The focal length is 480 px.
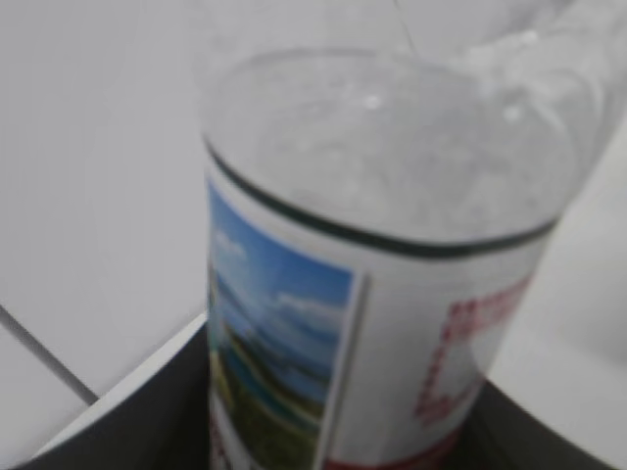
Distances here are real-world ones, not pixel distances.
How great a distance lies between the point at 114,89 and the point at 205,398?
0.962 feet

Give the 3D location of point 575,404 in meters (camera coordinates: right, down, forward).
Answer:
(0.110, 0.078, 0.204)

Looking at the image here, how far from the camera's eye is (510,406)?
83 millimetres

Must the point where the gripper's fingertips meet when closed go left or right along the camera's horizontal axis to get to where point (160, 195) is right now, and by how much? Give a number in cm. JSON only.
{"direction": "left", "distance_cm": 11.8}

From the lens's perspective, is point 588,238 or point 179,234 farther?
point 179,234

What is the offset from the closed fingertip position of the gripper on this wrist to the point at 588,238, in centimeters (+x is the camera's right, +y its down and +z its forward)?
(15.4, -2.1, 15.6)

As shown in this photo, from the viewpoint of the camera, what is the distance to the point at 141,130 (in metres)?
0.348

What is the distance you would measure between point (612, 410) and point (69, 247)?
32.7 centimetres

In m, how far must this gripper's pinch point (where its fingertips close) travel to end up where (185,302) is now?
0.291

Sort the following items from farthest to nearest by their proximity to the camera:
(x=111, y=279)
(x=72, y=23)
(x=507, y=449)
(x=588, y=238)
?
1. (x=111, y=279)
2. (x=72, y=23)
3. (x=588, y=238)
4. (x=507, y=449)

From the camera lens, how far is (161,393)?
0.085m

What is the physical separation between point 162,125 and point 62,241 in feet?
0.348

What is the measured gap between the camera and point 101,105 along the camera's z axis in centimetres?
33.0

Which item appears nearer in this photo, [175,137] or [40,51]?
[40,51]

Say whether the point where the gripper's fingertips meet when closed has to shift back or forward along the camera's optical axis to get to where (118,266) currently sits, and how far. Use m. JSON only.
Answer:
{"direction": "forward", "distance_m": 0.235}

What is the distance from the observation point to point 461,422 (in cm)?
8.3

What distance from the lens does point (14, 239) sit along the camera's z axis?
1.040 ft

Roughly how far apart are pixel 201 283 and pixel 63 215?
115 mm

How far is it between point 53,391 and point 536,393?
1.040 feet

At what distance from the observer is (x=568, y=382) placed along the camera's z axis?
21.3 centimetres

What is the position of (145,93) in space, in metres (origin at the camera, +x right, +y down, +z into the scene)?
(-0.120, -0.090, 0.345)

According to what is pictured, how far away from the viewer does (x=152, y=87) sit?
1.139 feet

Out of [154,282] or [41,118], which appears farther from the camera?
[154,282]

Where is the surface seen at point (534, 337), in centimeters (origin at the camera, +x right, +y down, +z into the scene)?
(10.9, 5.8, 23.9)

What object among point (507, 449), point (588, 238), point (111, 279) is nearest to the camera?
point (507, 449)

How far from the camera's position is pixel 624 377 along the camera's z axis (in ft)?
0.671

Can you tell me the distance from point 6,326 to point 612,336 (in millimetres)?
356
